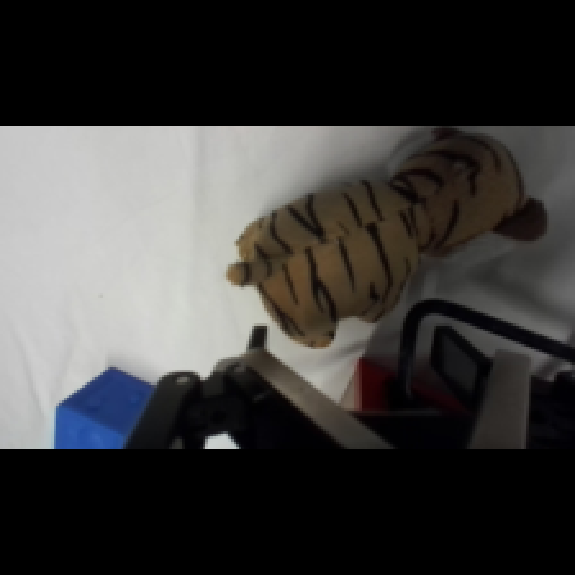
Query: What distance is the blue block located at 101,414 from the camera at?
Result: About 22.7 centimetres.
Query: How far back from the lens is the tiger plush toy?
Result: About 13.5 centimetres.
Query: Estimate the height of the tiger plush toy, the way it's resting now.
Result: About 5.8 centimetres.
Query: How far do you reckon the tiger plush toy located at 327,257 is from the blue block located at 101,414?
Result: About 20.8 centimetres.
